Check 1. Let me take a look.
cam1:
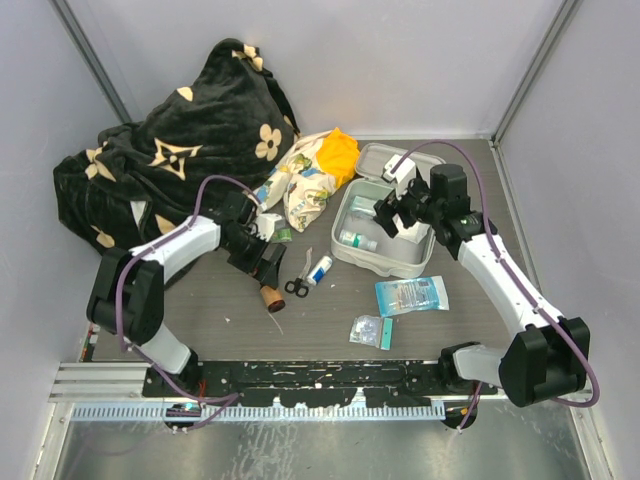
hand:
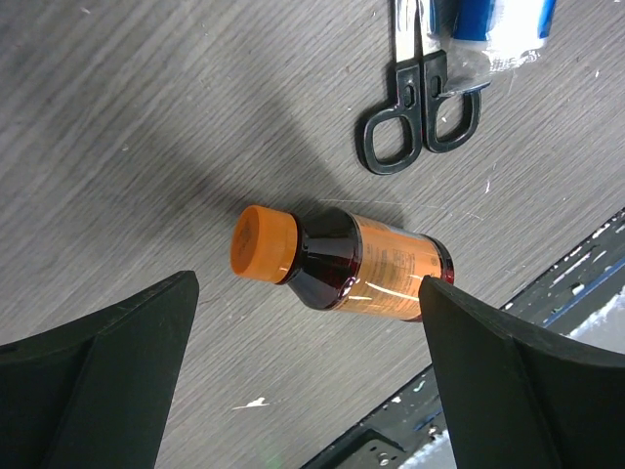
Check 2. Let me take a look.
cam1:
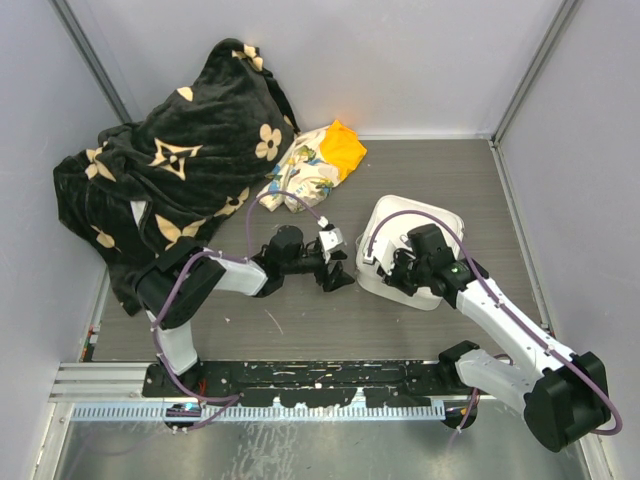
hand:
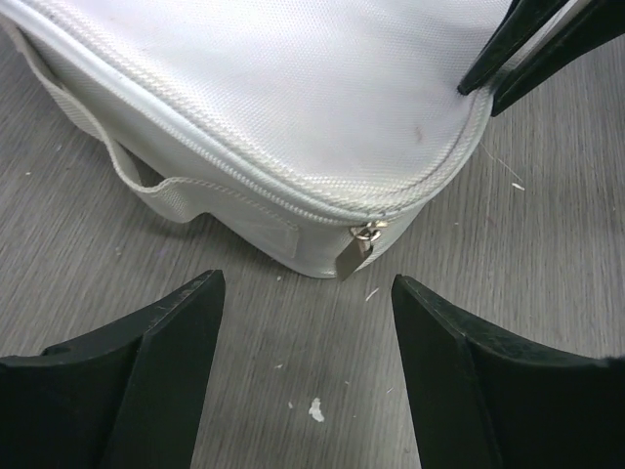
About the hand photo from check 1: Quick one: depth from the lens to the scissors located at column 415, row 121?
17 centimetres.
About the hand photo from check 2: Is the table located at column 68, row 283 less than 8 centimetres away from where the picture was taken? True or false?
False.
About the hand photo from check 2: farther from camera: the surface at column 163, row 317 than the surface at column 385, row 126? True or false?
False.
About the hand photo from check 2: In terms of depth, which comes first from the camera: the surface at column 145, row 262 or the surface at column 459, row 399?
The surface at column 459, row 399.
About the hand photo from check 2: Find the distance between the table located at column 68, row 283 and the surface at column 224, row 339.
8 centimetres.
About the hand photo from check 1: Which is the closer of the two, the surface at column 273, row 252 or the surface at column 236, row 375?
The surface at column 273, row 252.
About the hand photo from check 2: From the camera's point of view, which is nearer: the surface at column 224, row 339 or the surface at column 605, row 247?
The surface at column 224, row 339.
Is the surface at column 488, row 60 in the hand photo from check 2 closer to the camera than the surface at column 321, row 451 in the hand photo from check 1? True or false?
True.
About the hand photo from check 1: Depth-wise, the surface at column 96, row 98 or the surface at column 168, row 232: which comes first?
The surface at column 96, row 98.
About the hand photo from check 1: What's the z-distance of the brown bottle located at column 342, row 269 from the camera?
15 centimetres.
